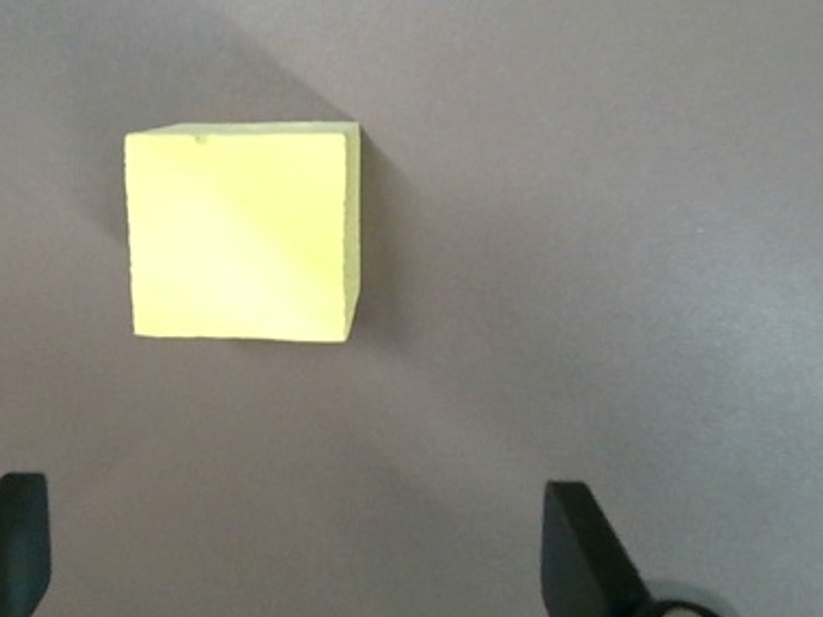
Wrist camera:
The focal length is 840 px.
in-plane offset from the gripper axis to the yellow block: Left 0.020 metres and up 0.055 metres
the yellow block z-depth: 0.237 metres
